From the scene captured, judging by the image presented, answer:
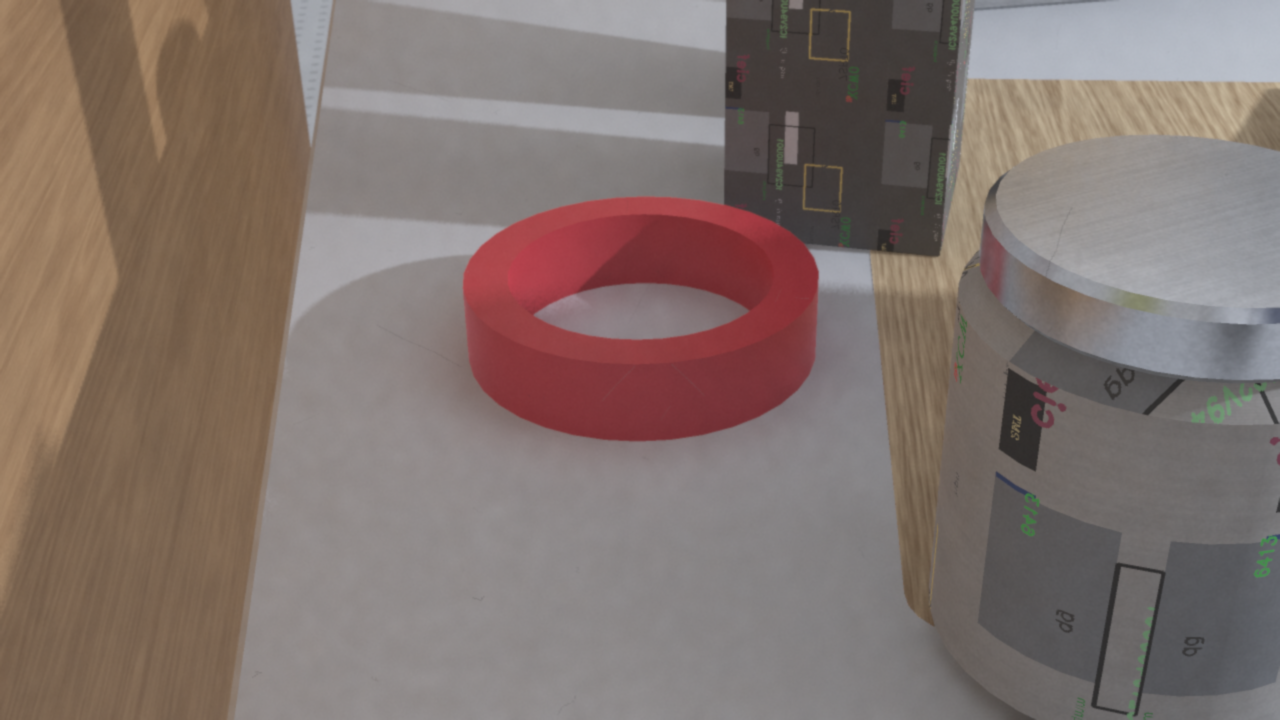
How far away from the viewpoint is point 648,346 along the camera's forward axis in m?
0.41

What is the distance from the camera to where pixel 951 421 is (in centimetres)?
32.0

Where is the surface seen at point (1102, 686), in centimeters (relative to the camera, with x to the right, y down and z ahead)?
(9.0, 6.3, 30.6)

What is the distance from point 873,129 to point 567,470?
0.16 meters

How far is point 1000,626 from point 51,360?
303mm

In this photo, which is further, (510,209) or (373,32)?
(373,32)

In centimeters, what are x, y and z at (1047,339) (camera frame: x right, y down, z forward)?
(7.4, -0.4, 28.7)

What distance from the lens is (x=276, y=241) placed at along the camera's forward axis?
3.347ft

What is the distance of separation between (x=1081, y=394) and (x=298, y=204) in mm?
949

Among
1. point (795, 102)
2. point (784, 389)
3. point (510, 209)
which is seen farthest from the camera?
point (510, 209)

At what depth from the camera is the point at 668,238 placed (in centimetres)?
48.5

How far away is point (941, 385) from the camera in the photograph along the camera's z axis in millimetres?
439

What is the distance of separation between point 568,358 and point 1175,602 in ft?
0.57

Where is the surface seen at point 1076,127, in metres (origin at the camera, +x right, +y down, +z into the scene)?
(0.165, -0.088, 0.594)

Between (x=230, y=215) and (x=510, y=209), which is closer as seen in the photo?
(x=510, y=209)

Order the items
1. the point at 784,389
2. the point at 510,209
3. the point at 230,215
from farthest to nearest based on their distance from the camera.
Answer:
1. the point at 230,215
2. the point at 510,209
3. the point at 784,389

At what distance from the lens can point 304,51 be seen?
8.614 feet

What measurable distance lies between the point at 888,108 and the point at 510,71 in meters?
0.22

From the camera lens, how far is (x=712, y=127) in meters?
0.60

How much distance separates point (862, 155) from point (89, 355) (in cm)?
26.2

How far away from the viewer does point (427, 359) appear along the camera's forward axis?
1.498 ft

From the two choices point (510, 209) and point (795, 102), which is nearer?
point (795, 102)

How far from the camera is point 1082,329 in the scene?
277mm
